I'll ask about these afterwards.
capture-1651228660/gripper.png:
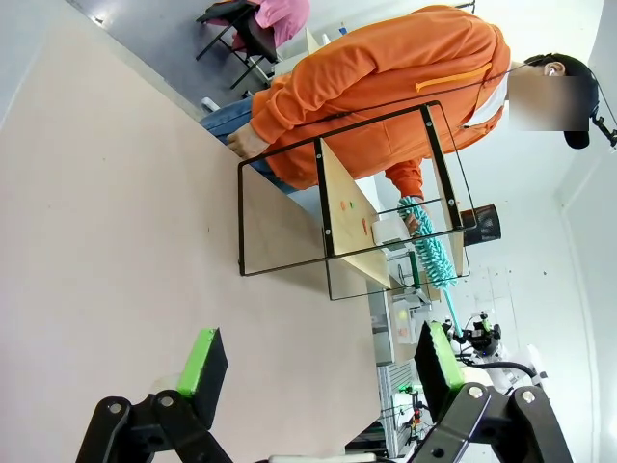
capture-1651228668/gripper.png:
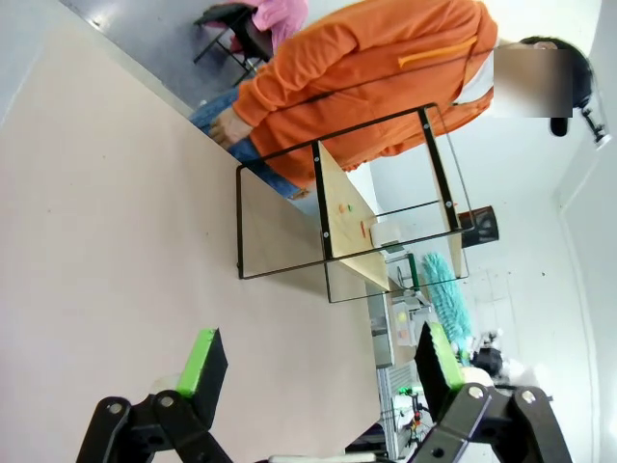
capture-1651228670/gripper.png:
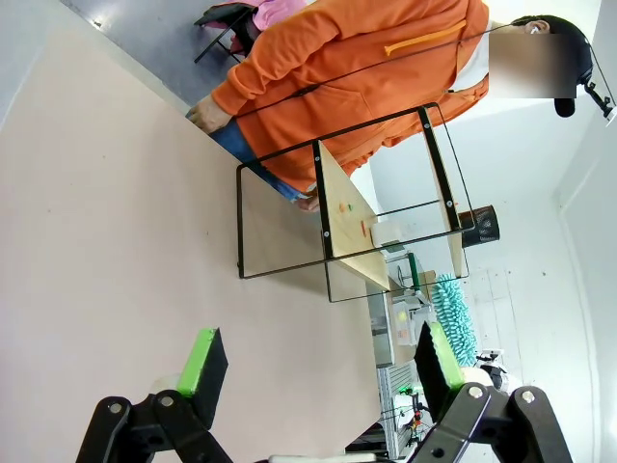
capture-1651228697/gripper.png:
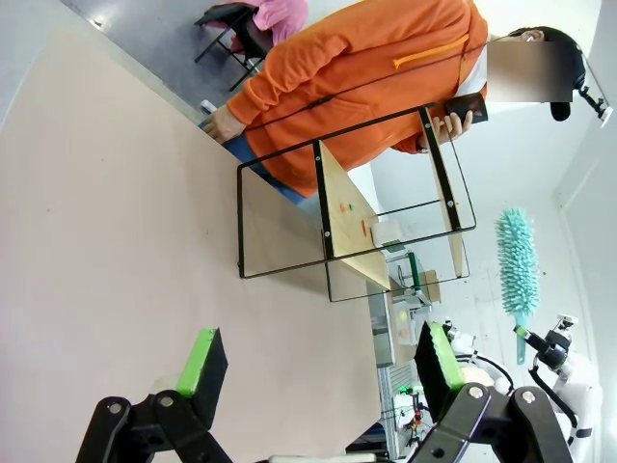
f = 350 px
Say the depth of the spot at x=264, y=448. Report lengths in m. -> Approx. 0.46 meters.
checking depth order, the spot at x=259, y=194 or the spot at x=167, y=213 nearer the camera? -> The spot at x=167, y=213.
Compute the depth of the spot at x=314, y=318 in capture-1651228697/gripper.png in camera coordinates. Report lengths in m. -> Approx. 0.78 meters.
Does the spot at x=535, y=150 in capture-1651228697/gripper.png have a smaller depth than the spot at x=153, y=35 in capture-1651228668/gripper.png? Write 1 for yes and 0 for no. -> 0
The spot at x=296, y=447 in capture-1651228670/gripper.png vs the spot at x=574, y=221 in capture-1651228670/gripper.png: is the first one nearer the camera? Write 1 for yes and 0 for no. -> 1
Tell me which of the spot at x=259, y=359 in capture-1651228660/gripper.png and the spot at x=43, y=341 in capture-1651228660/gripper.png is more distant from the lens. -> The spot at x=259, y=359 in capture-1651228660/gripper.png.
